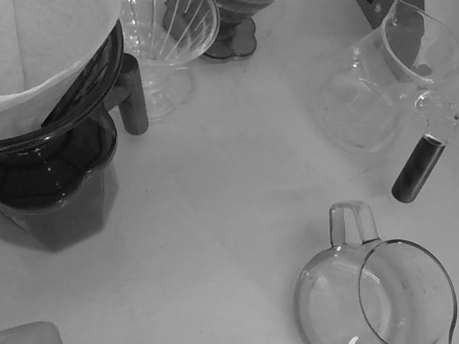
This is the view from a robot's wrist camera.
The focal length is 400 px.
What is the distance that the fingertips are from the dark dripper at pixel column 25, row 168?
17.0 cm
